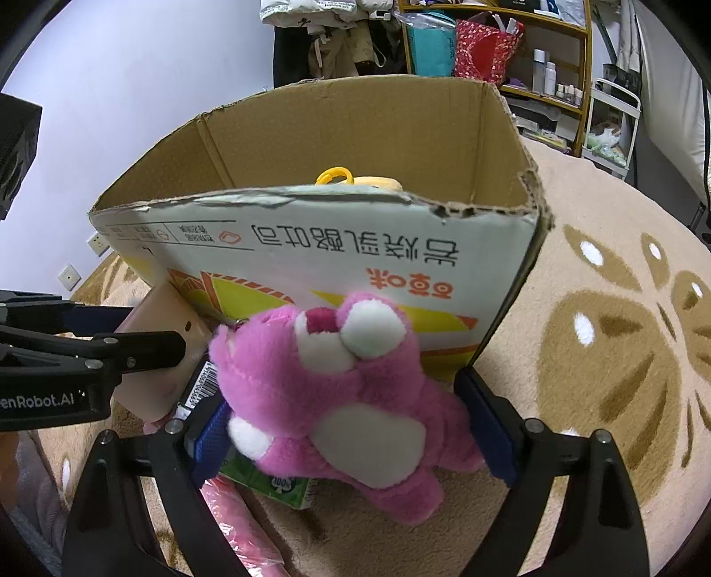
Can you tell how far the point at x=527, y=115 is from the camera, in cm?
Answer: about 71.7 cm
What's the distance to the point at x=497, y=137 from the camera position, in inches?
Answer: about 3.9 in
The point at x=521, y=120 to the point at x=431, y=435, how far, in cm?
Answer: about 113.2 cm
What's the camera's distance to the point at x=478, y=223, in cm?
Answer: about 5.2 cm
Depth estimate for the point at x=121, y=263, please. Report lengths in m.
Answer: about 0.283 m
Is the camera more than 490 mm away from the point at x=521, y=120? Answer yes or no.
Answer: yes
